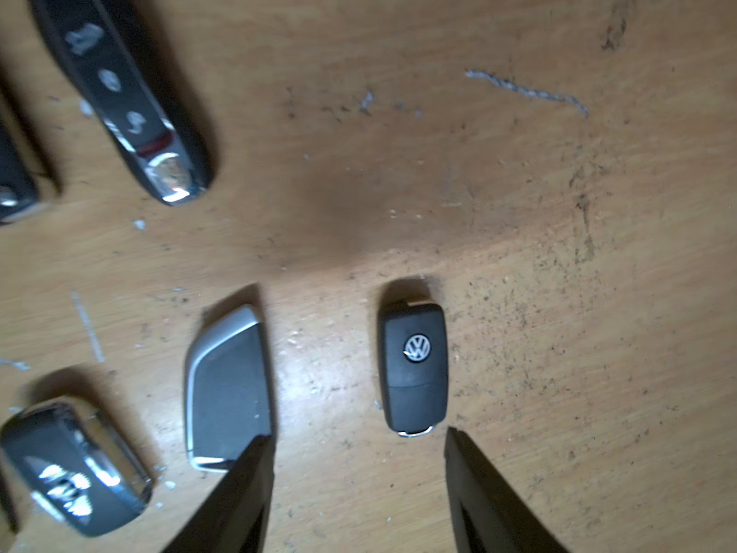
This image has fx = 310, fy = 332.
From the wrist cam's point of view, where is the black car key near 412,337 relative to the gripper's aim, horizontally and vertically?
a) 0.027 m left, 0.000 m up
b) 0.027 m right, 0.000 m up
b)
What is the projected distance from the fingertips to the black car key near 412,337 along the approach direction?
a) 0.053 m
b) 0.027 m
a)
